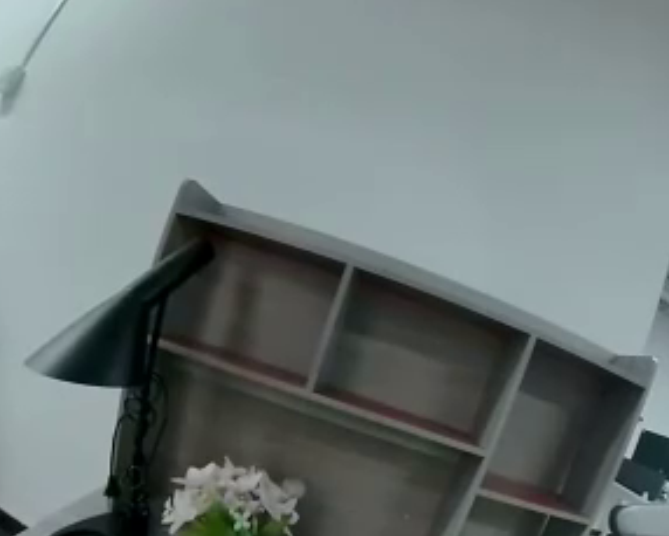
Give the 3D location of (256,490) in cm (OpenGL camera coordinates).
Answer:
(-13.4, -32.2, -46.6)

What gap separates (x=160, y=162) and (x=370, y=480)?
845 mm

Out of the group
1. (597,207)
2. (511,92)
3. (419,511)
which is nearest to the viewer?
(419,511)

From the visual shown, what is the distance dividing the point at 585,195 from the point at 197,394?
0.93m

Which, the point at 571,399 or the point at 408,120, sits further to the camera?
the point at 408,120

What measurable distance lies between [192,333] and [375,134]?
1.792 ft

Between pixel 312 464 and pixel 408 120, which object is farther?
pixel 408 120

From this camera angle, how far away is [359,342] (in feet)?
2.19

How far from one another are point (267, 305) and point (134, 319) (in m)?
0.27

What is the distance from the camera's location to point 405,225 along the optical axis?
28.37 inches

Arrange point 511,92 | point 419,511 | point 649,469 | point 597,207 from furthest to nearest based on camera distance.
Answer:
1. point 649,469
2. point 511,92
3. point 597,207
4. point 419,511

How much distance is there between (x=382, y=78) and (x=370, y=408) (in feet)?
2.33

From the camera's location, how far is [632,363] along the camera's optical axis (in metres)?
0.52

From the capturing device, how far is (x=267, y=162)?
801 millimetres

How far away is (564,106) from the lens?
75.1cm

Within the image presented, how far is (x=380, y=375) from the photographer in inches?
25.45

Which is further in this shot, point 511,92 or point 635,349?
point 511,92

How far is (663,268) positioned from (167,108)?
4.008 ft

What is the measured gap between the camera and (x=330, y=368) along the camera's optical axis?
65.3 centimetres

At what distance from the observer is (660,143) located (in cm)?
70.8

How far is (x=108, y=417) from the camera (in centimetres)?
66.9

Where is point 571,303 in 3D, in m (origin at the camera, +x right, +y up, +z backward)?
(0.485, -0.043, -0.639)

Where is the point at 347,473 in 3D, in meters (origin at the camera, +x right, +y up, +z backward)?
(0.012, -0.397, -0.615)
